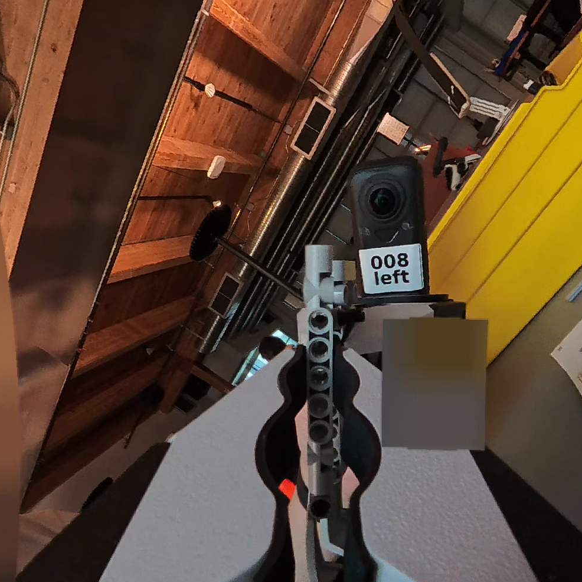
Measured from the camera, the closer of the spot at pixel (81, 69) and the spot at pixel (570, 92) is the spot at pixel (570, 92).
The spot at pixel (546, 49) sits 546 cm from the camera.
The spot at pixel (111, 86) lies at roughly 310 cm from the camera.
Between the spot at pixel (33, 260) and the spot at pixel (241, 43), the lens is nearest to the spot at pixel (33, 260).
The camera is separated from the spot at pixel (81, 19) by 307 cm.
